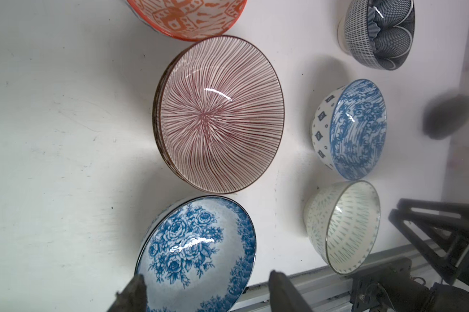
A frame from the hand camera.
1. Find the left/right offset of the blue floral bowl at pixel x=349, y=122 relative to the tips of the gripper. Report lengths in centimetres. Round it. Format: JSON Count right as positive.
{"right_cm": 20}
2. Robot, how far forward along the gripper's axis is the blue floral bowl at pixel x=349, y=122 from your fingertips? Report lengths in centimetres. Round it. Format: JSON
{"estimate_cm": 27}
